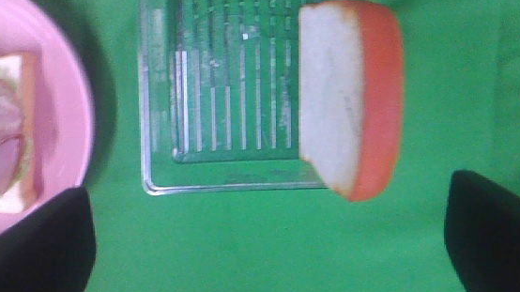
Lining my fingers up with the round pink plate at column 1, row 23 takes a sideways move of 17.7 cm to the left.
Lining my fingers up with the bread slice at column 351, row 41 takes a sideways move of 4.5 cm to the right.
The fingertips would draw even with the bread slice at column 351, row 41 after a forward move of 11.1 cm.
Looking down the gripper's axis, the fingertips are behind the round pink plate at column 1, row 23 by 23.0 cm.
